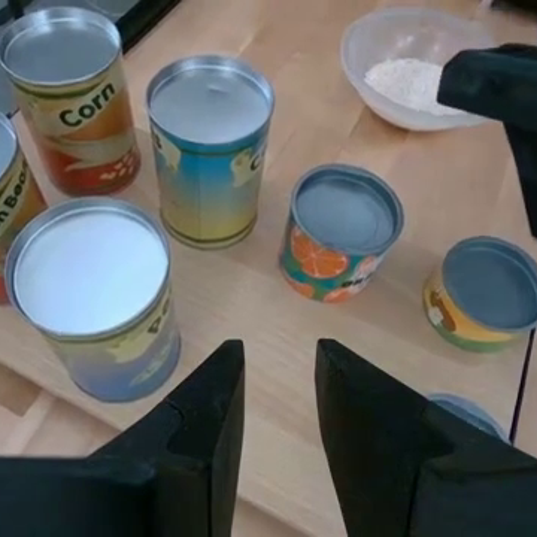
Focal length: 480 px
Which half of the picture (left or right) would you mask so that the carrot-label can at (488, 296) stays visible?
left

If the gripper is at the image centre, which way, left or right, must it move in the image to reach the carrot-label can at (488, 296)?
right

Would a person facing the camera see the teal-labelled can at (345, 221) to the left of the white-topped can at (87, 261)?
yes

After rotating the image 360 degrees, does the white-topped can at (87, 261) appear to the left of the teal-labelled can at (345, 221)?
yes

